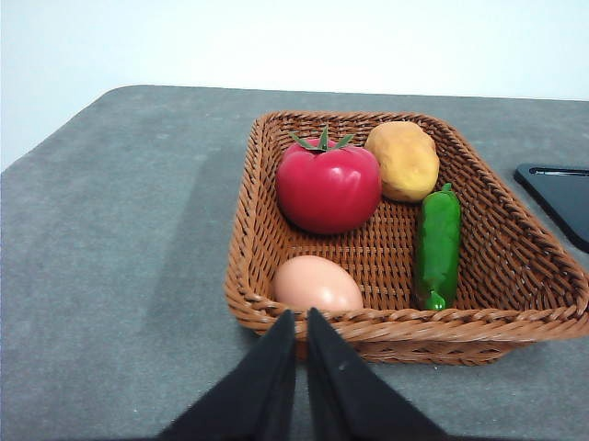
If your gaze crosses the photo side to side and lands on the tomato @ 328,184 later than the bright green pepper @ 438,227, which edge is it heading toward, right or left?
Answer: Left.
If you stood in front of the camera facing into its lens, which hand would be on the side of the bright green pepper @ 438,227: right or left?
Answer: Left.
